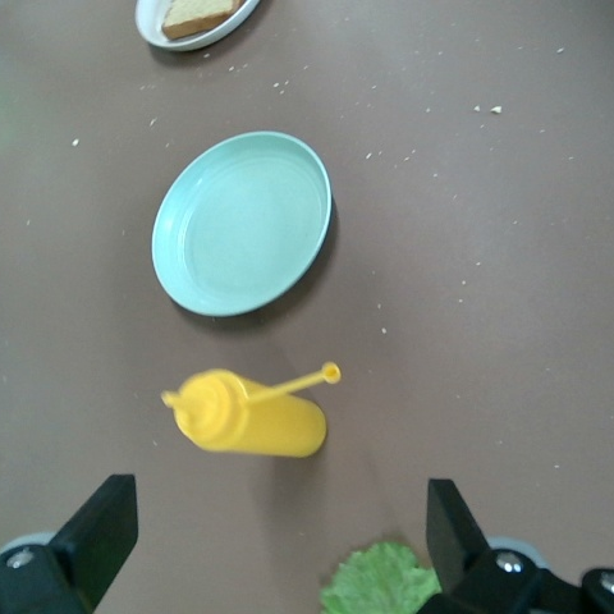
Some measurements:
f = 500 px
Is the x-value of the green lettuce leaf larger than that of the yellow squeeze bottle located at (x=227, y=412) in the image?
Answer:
yes
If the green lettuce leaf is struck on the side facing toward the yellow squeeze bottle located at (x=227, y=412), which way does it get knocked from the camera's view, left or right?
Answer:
right
